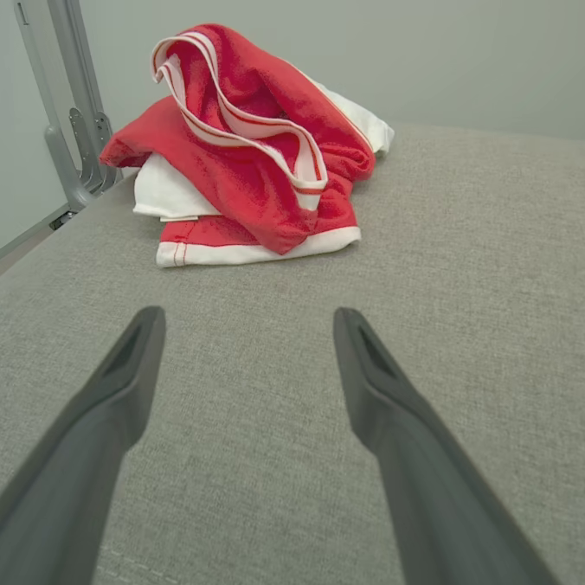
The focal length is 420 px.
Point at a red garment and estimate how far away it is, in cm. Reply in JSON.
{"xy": [264, 174], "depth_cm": 25.5}
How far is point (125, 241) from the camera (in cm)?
29.9
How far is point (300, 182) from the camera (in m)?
0.232
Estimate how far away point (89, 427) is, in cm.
7.2
